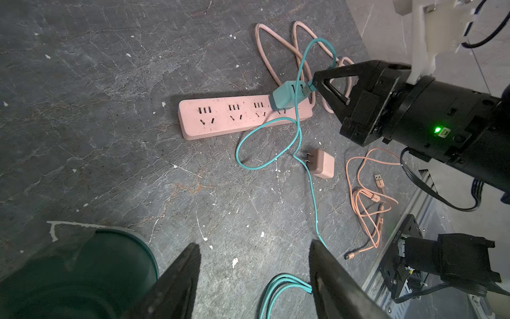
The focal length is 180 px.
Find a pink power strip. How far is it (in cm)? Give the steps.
Position in the image: (209, 117)
Edge pixels: (233, 96), (239, 131)
Apparent size = √((239 - 233)² + (131 - 96)²) = 36 px
Real size ≈ 4.7 cm
Distance = focal length · real size / apparent size = 180 · 4.7 / 36 = 23.5 cm
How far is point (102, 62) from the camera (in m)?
0.209
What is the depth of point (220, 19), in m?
0.304
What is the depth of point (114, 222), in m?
0.186
